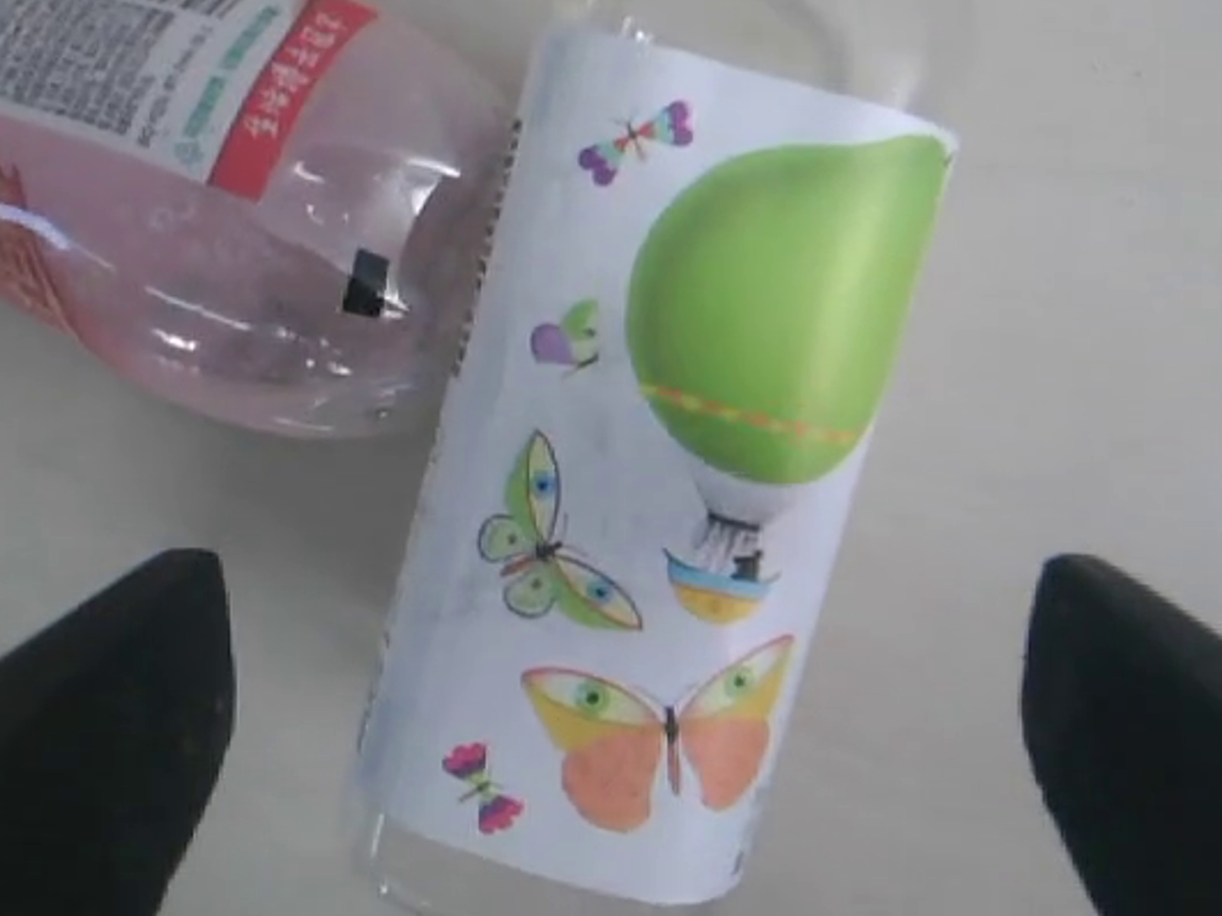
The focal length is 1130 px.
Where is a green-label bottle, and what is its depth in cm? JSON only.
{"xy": [689, 479], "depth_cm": 15.0}
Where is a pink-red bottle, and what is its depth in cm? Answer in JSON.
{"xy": [171, 205], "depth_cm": 15.4}
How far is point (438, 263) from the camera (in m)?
0.163
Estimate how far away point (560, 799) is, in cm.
15.6
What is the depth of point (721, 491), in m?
0.150
